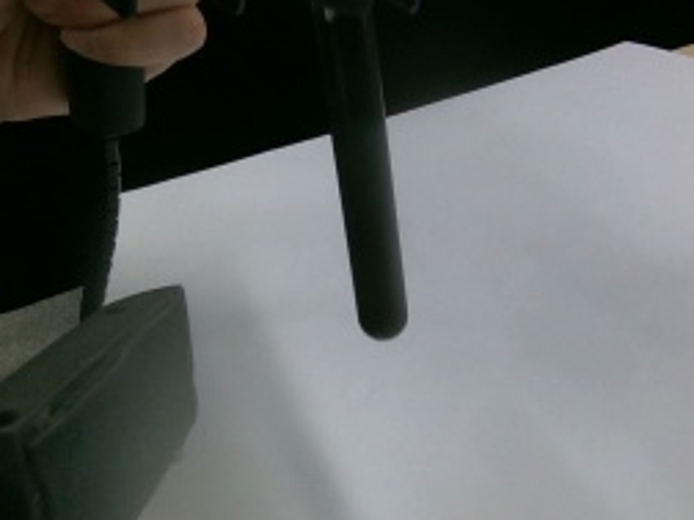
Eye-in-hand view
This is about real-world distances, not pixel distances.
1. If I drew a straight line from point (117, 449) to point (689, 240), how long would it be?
0.303 m
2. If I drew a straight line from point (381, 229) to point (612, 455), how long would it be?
0.143 m
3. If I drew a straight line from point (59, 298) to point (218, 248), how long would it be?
1.558 m
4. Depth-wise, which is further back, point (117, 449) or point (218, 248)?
point (218, 248)
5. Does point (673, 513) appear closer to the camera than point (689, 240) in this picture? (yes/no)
yes
